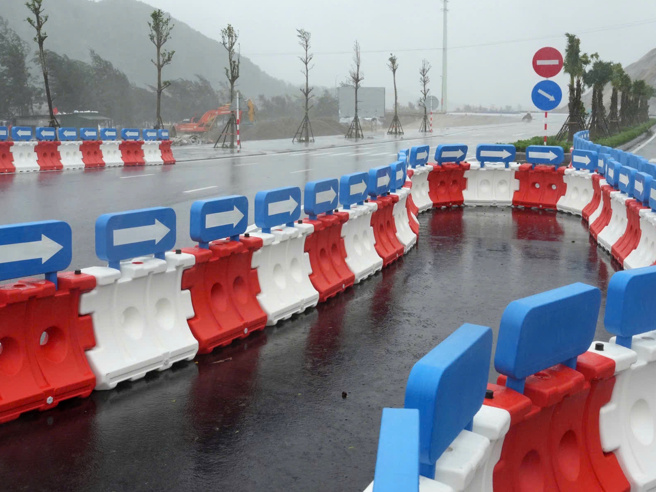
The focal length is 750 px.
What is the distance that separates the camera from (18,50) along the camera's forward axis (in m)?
59.5

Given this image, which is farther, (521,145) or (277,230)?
(521,145)

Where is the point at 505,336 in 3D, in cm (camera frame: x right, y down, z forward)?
(80, 41, 333)

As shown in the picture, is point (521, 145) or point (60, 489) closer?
point (60, 489)

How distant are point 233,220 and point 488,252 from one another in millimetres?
5672

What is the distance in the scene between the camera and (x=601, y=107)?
134ft

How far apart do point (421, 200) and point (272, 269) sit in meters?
9.02

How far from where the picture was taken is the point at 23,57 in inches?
2324

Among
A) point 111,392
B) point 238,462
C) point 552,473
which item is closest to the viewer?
point 552,473

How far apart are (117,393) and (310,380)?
4.94 ft

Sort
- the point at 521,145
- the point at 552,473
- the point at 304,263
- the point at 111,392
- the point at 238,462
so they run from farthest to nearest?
the point at 521,145 → the point at 304,263 → the point at 111,392 → the point at 238,462 → the point at 552,473

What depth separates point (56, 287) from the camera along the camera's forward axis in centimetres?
571

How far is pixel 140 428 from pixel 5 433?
2.83 feet

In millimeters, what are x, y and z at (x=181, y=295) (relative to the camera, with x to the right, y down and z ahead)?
(-1281, 434, 6677)

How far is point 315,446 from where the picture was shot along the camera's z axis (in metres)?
4.95

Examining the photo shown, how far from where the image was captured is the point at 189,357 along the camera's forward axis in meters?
6.57

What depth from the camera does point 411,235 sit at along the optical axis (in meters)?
12.3

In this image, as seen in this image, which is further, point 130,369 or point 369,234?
point 369,234

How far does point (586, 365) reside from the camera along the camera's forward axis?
12.7 feet

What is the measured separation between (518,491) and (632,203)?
28.2ft

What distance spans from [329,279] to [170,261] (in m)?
2.82

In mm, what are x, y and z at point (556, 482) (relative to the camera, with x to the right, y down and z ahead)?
(1164, 1200, 3774)

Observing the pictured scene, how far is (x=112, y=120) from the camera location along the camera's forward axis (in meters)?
67.3
